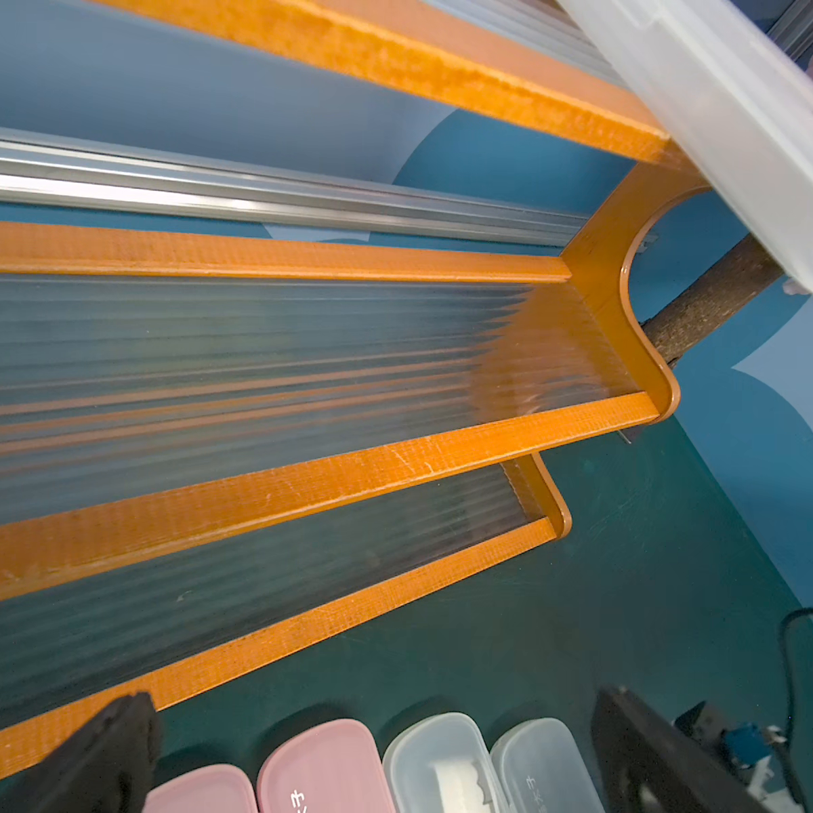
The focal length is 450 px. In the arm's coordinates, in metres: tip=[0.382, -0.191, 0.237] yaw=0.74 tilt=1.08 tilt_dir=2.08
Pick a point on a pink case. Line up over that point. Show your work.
Pink case: at (323, 774)
Spot straight below the gripper: (225, 728)
Gap right in the picture ≈ 0.058 m
Gap up in the picture ≈ -0.021 m
Picture right, in the arm's axes = (cos(yaw), sin(yaw)) = (cos(0.74), sin(0.74)) = (0.738, 0.674)
Picture up, in the arm's axes = (-sin(yaw), cos(yaw)) = (-0.674, 0.738)
Move = gap right * picture right + gap up * picture up = 0.058 * (0.738, 0.674) + (-0.021) * (-0.674, 0.738) = (0.057, 0.024) m
Goal = tip + move = (0.382, -0.191) + (0.057, 0.024) = (0.439, -0.167) m
Distance to move = sqrt(0.057^2 + 0.024^2) = 0.062 m
Lined up before moving (within 0.02 m)? 0.062 >= 0.02, so no
